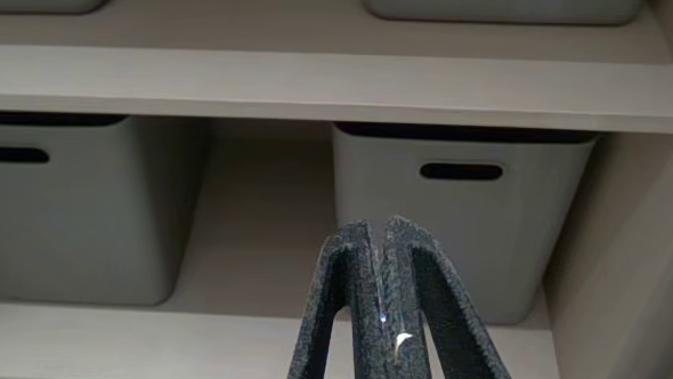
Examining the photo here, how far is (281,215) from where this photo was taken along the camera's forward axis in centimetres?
103.1

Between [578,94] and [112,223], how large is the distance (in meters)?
0.492

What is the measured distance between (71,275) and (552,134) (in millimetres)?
562

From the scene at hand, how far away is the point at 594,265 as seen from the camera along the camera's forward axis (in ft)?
2.471

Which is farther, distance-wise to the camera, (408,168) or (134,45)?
(408,168)

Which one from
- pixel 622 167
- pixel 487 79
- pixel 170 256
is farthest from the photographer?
pixel 170 256

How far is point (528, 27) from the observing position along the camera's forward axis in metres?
0.626

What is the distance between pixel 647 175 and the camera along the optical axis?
0.634m

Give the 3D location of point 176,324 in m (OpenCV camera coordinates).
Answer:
(-0.200, 0.167, 0.893)

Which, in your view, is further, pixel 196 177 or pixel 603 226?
pixel 196 177

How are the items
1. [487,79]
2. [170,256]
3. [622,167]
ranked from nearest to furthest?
1. [487,79]
2. [622,167]
3. [170,256]

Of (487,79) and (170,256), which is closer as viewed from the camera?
(487,79)

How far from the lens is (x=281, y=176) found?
1.086 metres

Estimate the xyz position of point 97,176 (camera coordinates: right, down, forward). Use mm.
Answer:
(-242, -12, 740)

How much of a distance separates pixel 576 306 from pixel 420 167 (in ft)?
0.822

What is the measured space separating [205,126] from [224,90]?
50.5 cm

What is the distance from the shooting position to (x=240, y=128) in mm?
1119

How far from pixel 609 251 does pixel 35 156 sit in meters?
0.574

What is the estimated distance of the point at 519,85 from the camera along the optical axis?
0.573 metres

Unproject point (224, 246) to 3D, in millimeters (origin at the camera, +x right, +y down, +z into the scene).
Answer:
(-154, 77, 985)

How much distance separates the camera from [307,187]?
107.2 centimetres

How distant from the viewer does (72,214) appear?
783 mm

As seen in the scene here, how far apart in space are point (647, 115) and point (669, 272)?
135mm
